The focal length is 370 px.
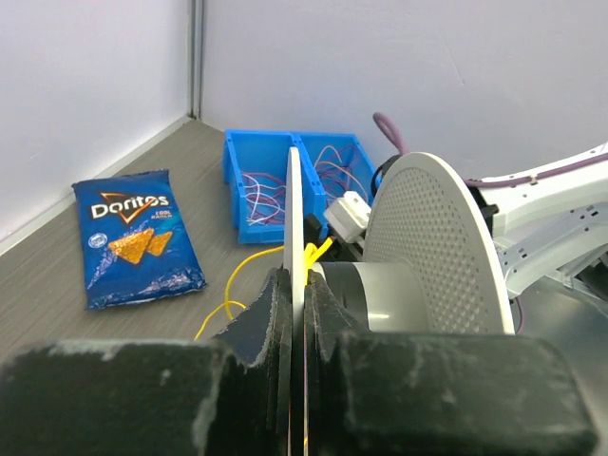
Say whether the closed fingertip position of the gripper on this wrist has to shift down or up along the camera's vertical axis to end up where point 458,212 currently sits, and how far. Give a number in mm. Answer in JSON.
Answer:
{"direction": "up", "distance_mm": 25}

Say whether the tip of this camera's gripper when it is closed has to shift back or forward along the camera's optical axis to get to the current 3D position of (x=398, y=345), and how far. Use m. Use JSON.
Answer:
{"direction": "back", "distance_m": 0.115}

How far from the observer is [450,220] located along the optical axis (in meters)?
0.144

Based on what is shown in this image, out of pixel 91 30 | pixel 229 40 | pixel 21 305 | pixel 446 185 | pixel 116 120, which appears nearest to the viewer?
pixel 446 185

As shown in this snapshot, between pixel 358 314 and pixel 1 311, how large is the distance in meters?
0.603

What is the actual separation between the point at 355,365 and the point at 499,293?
0.097 metres

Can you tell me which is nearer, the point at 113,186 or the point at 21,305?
the point at 21,305

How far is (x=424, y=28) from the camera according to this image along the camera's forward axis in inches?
27.35

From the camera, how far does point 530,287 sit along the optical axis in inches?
32.56

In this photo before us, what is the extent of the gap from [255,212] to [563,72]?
2.058 ft

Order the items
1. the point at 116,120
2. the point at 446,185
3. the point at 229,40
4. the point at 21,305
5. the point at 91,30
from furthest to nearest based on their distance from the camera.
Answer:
1. the point at 229,40
2. the point at 116,120
3. the point at 91,30
4. the point at 21,305
5. the point at 446,185

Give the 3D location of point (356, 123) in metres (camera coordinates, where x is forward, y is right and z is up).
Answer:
(0.864, 0.120, 0.246)

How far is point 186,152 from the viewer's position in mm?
873

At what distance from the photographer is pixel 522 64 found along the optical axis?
67.1 cm

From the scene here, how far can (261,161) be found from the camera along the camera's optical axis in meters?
0.850

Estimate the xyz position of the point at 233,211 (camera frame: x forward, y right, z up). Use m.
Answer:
(0.723, -0.139, 0.036)

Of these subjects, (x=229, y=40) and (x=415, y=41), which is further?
(x=229, y=40)

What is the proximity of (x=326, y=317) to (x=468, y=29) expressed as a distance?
2.470 feet

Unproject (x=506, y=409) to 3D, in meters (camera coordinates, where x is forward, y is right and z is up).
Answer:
(0.030, 0.017, -0.015)

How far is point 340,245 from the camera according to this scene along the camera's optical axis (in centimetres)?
40.6

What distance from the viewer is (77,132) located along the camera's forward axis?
0.686 meters

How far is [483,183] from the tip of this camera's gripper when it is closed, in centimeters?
38.5

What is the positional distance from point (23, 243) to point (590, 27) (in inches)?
39.66

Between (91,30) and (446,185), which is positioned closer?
(446,185)

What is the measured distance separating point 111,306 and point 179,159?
1.334 feet

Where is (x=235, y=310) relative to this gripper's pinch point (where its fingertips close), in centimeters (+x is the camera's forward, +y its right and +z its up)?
(47.8, -11.4, -11.7)

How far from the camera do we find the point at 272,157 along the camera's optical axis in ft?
2.785
